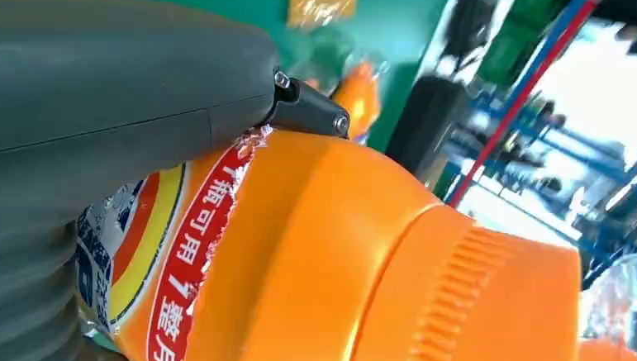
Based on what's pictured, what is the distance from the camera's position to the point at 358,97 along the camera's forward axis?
489 millimetres

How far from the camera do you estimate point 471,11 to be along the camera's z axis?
67.2 centimetres

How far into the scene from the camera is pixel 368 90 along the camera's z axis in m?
0.491

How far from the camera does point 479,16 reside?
69.1 centimetres

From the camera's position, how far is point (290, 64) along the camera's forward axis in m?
0.419

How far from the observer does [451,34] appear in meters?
0.703

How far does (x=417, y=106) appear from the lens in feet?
2.476

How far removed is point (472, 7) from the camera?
666 millimetres

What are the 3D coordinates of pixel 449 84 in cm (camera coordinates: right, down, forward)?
(27.3, -20.0, 74.3)

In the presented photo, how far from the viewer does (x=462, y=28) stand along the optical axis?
690 mm

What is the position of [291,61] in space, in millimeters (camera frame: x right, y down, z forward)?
(-32, -139, 416)
